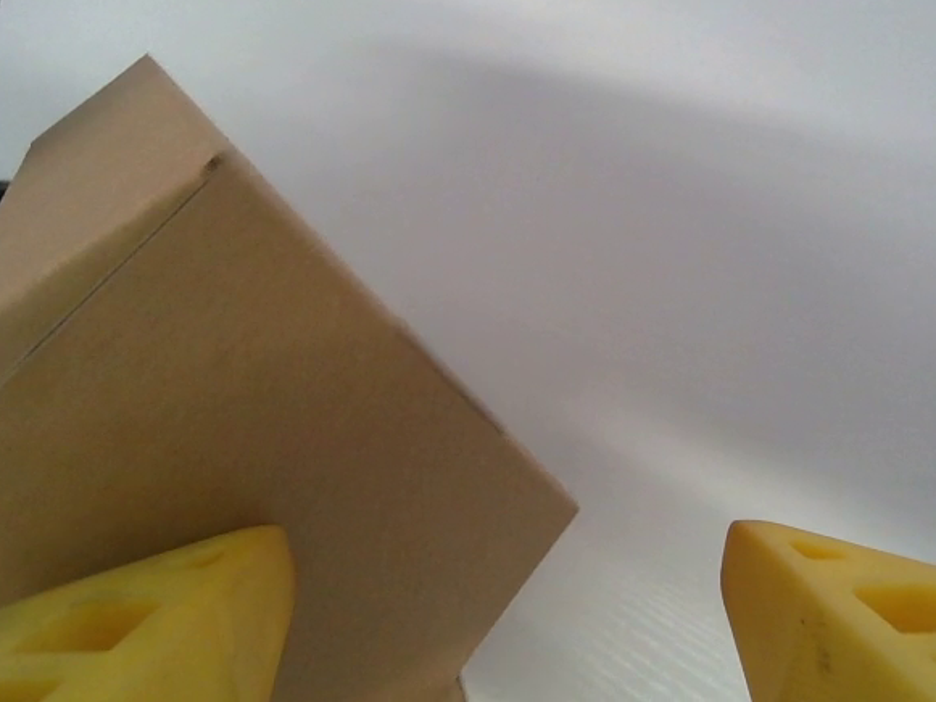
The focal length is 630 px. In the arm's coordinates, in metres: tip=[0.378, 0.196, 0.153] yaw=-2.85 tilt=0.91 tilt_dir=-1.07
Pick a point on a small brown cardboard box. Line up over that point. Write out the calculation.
Small brown cardboard box: at (195, 380)
Going straight down, the gripper lands at: (610, 578)
Gap right in the image ≈ -0.031 m
Gap up in the image ≈ 0.019 m
Image right, in the arm's axes = (cos(yaw), sin(yaw)) = (cos(-2.85), sin(-2.85)) = (-0.958, -0.287)
Image up, in the arm's axes = (-sin(yaw), cos(yaw)) = (0.287, -0.958)
Move = gap right * image right + gap up * image up = -0.031 * (-0.958, -0.287) + 0.019 * (0.287, -0.958) = (0.035, -0.009) m
New position = tip + move = (0.378, 0.196) + (0.035, -0.009) = (0.413, 0.187) m
Length of the move = sqrt(0.035^2 + (-0.009)^2) = 0.036 m
Already lined up (within 0.02 m)? 0.036 >= 0.02, so no
